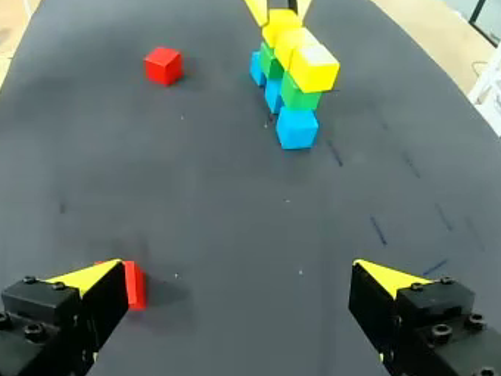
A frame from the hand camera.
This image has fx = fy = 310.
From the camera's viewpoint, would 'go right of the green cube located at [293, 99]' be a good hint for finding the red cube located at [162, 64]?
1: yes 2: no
2: no
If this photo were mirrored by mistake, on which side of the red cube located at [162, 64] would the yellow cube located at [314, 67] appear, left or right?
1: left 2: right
1: left
